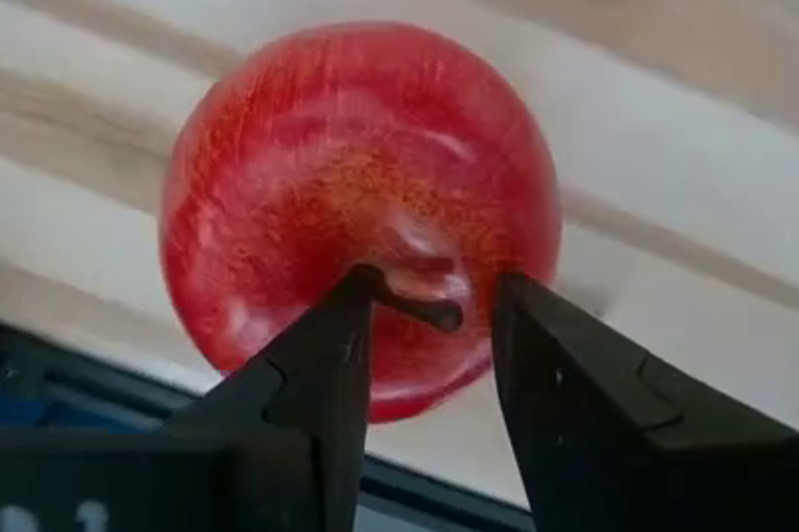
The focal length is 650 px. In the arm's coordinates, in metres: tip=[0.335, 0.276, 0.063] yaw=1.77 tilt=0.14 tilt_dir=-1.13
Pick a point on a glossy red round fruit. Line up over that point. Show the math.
Glossy red round fruit: pixel (363, 197)
Where the gripper would land: (435, 299)
Gap right in the image ≈ -0.013 m
Gap up in the image ≈ 0.019 m
Image right, in the arm's axes = (cos(yaw), sin(yaw)) = (cos(1.77), sin(1.77)) = (-0.198, 0.980)
Image up, in the arm's axes = (-sin(yaw), cos(yaw)) = (-0.980, -0.198)
Move = gap right × image right + gap up × image up = -0.013 × (-0.198, 0.980) + 0.019 × (-0.980, -0.198) = (-0.016, -0.017) m
Target = tip + move = (0.335, 0.276) + (-0.016, -0.017) = (0.319, 0.259) m
Length of the move = √((-0.016)² + (-0.017)²) = 0.023 m
Lined up to begin with (within 0.02 m)? 0.023 ≥ 0.02, so no
